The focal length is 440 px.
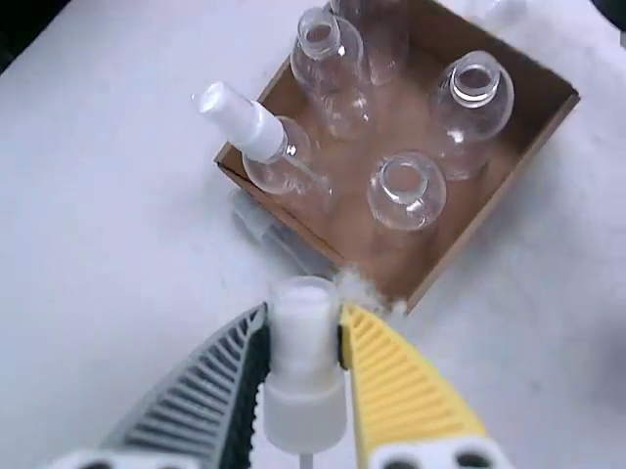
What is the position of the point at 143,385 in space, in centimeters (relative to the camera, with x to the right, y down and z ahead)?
(-12.3, 10.9, 32.1)

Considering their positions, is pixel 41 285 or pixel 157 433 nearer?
pixel 157 433

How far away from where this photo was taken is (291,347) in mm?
118

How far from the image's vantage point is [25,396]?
336 mm

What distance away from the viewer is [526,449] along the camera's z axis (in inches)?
10.66

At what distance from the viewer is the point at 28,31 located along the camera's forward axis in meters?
0.38

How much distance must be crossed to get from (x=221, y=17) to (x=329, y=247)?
0.664 feet

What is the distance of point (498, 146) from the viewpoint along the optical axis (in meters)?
0.30

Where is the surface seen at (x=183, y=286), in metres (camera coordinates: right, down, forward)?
(-0.096, 0.038, 0.326)

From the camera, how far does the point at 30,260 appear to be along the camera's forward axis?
35.2 cm

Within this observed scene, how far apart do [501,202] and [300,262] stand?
0.463 ft

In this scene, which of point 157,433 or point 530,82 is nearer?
point 157,433

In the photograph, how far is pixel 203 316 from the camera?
0.32m

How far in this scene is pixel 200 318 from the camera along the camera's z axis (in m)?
0.32

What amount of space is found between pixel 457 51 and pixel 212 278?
224mm

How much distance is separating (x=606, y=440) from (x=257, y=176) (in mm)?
259

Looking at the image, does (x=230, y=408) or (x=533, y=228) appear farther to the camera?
(x=533, y=228)

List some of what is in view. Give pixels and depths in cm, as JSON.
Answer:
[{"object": "table", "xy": [109, 195], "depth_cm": 34.7}, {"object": "box", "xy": [533, 79], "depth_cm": 25.9}]
